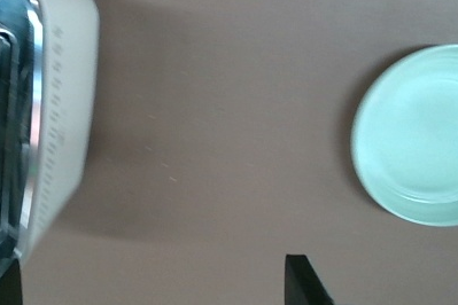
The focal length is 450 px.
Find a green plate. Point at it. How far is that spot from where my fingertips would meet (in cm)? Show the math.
Where the fingertips would meet: at (155, 266), depth ≈ 16.4 cm
Green plate: at (449, 134), depth ≈ 48.3 cm
Ahead = object depth - fingertip depth = 48.3 - 16.4 = 31.9 cm
Right of the fingertips ≈ 30.1 cm
Down from the fingertips ≈ -2.3 cm
Total distance = sqrt(ahead^2 + right^2 + down^2) = sqrt(31.9^2 + 30.1^2 + (-2.3)^2) = 43.9 cm
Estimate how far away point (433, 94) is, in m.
0.475
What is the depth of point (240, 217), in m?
0.515
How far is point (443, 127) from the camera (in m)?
0.482
